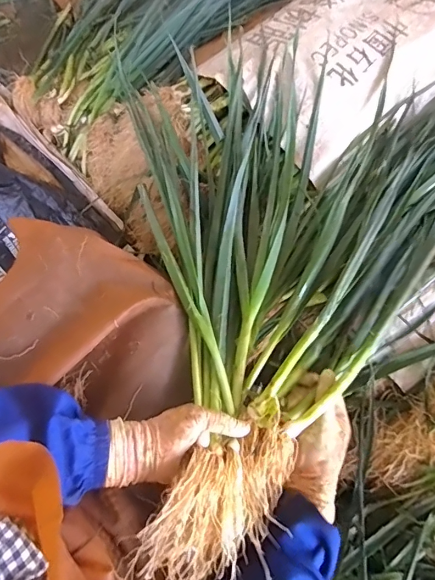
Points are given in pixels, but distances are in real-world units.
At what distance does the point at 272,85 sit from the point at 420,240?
330 mm

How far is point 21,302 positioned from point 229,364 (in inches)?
10.43

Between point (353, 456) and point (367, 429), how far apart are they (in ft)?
0.14

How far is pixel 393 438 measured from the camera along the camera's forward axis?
1.944ft

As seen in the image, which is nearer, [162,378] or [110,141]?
[162,378]

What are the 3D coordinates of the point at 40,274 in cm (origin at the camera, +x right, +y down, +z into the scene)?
(-22.5, -2.0, 53.4)

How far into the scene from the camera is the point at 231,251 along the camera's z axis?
58.1cm

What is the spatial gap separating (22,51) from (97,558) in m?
1.24

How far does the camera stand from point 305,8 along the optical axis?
77.3cm

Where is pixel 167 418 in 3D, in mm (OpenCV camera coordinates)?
(-55, 135, 463)

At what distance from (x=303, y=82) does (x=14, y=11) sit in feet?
3.20

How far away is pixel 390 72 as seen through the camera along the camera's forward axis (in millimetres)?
708

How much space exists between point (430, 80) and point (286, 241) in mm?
402

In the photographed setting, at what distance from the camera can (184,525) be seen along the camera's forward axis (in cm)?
41.7

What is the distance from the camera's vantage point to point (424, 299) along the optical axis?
2.083 ft

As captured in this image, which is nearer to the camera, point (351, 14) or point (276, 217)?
point (276, 217)

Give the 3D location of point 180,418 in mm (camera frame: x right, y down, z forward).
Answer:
(-40, 133, 457)

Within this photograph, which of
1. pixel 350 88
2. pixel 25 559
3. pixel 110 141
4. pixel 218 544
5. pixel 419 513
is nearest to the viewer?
pixel 25 559

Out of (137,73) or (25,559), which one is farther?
(137,73)

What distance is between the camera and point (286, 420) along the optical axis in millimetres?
490

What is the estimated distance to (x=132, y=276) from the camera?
54.8 cm

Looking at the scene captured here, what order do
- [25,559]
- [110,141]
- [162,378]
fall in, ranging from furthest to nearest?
[110,141] → [162,378] → [25,559]

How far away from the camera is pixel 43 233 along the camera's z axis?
1.899 feet
